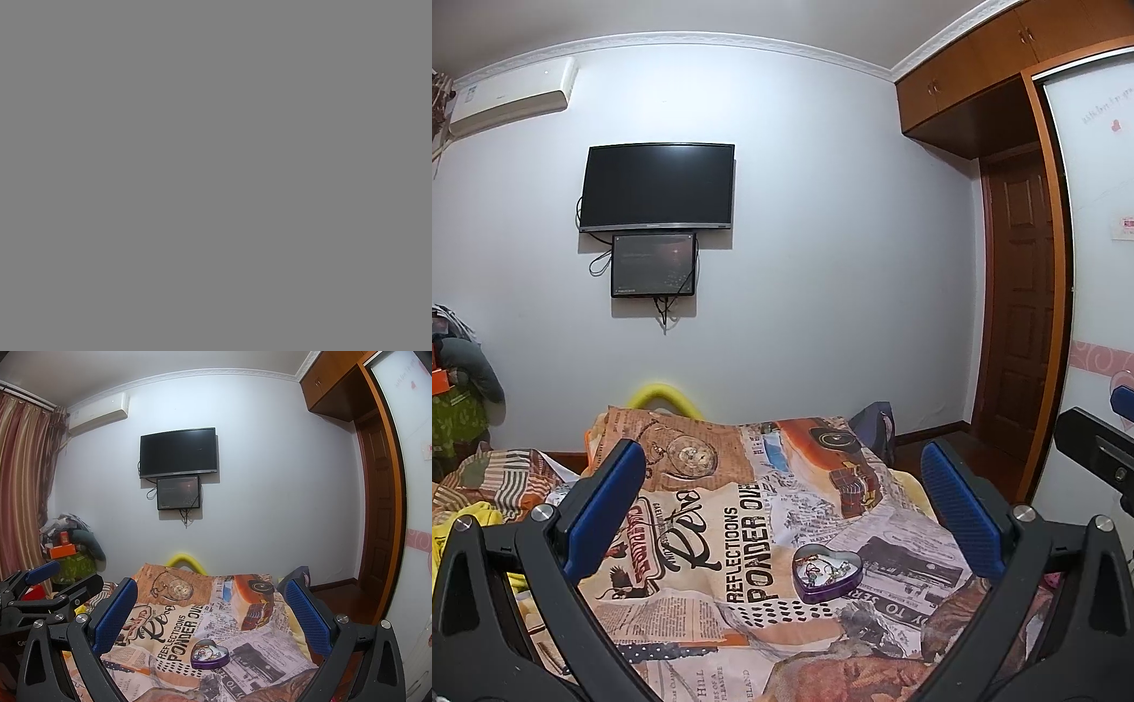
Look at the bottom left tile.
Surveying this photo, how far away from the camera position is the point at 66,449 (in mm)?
1575

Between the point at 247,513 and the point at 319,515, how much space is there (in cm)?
80.1

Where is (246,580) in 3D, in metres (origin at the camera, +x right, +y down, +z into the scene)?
(0.175, 0.307, 0.978)

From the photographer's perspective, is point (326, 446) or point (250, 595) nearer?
point (250, 595)

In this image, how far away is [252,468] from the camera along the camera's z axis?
1.628m

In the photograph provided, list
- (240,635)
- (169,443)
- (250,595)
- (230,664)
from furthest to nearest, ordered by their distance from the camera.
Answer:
(169,443), (250,595), (240,635), (230,664)

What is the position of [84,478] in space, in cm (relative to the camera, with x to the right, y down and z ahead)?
(-152.4, -56.9, 162.4)

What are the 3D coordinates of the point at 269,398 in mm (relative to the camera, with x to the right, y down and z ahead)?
(602, -1409, 1538)

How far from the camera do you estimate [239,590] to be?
0.906 meters

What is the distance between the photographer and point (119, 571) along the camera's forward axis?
1734mm

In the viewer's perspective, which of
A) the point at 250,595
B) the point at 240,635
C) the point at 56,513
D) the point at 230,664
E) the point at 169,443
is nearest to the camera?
the point at 230,664

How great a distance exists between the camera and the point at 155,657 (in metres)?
0.381

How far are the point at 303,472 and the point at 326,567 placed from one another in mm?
1092

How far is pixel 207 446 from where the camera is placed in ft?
5.052

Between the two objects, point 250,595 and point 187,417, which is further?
point 187,417

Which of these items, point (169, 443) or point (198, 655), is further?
point (169, 443)

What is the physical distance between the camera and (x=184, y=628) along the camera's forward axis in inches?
20.75

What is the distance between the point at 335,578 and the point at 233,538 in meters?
1.395

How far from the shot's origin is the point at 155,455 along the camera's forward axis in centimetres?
154.3

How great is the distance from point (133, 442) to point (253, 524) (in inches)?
58.85

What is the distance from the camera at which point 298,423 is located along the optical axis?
5.148ft

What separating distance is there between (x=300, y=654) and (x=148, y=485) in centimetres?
173.9

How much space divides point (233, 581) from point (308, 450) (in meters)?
1.550
